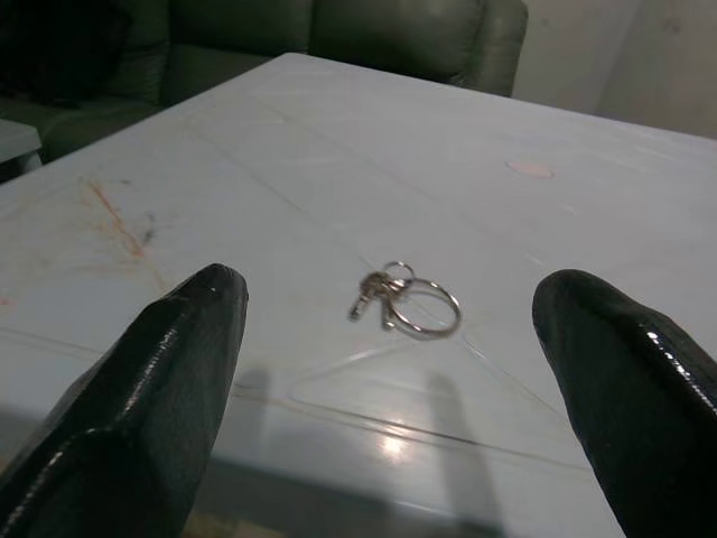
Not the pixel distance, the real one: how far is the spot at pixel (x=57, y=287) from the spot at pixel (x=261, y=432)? 129 mm
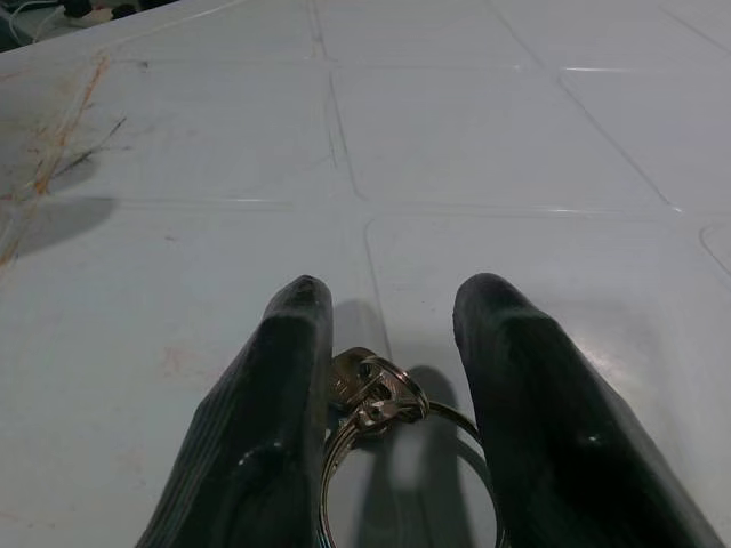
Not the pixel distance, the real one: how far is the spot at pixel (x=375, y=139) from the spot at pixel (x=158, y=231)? 85 mm
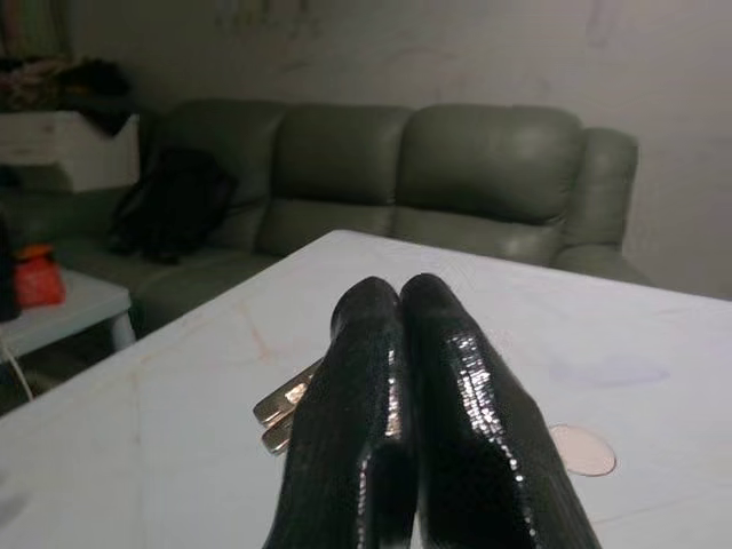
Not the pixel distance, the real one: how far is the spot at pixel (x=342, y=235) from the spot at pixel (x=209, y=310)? 364 mm
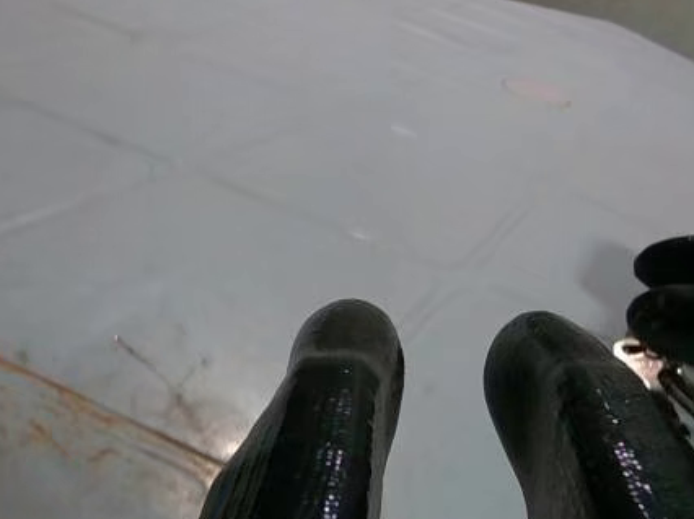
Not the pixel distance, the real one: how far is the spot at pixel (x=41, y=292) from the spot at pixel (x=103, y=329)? 22 mm
